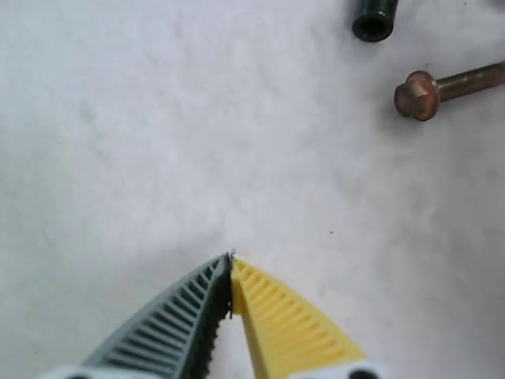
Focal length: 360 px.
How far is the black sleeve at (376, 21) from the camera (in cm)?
15.8
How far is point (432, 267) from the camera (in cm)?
14.2
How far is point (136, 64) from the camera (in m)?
0.171
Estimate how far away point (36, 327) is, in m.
0.142
